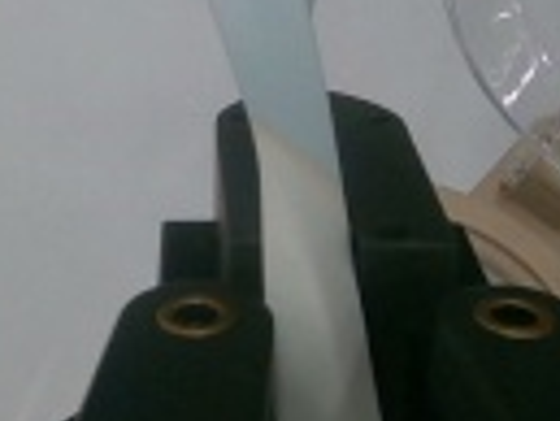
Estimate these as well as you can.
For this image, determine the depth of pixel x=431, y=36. 11.2 in
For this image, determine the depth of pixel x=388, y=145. 4.4 in
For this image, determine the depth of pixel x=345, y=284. 3.6 in
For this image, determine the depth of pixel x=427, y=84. 11.0 in
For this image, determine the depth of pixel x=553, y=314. 3.2 in
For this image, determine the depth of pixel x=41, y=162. 10.3 in
